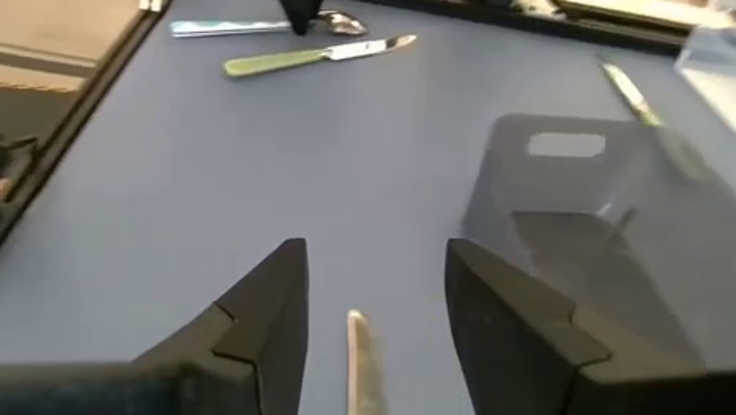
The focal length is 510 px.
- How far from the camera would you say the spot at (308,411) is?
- Maybe 25.2 centimeters.
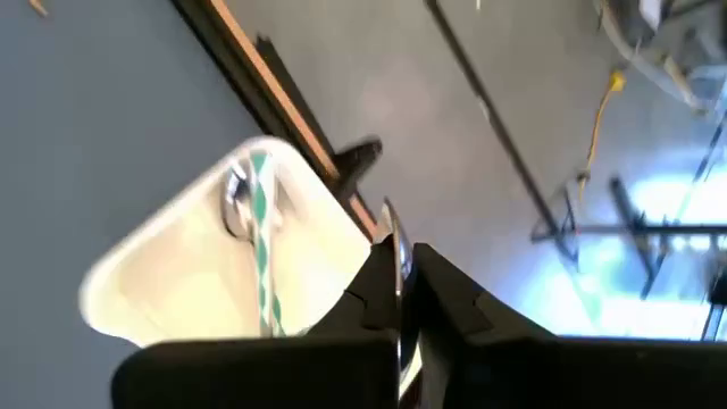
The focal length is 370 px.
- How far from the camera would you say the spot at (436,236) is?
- Maybe 164.7 centimeters.
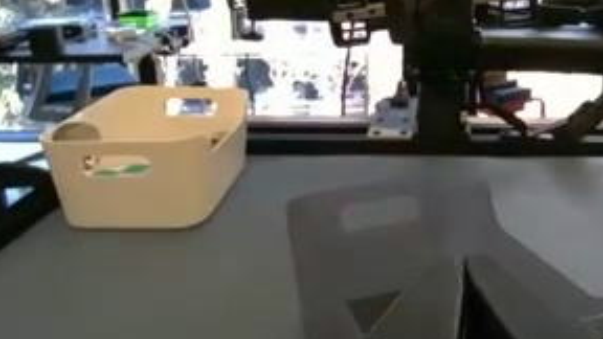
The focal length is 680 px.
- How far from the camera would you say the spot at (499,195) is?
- Maybe 63.8 centimeters.
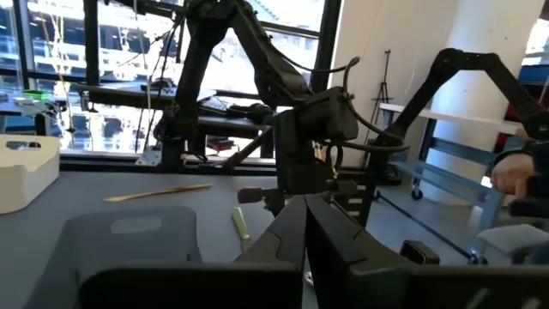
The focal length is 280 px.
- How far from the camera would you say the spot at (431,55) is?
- Maybe 348.2 centimeters.
